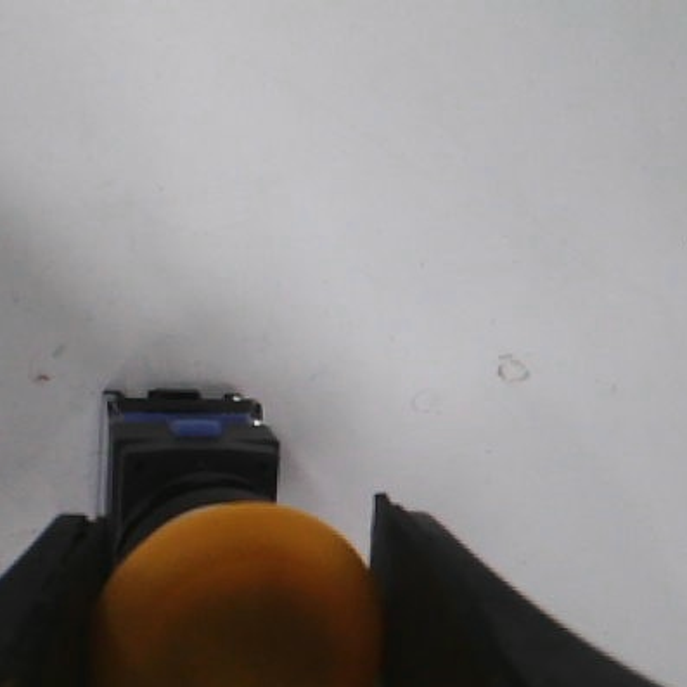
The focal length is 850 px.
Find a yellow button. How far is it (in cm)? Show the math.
Location: (237, 656)
Endpoints: (92, 644), (379, 644)
Size in the image = 379 - 92 = 287 px
Actual size ~ 3.7 cm
Depth = focal length * actual size / size in the image = 850 * 3.7 / 287 = 11.0 cm
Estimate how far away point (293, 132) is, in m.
0.172
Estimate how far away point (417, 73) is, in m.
0.178
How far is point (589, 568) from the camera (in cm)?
22.1
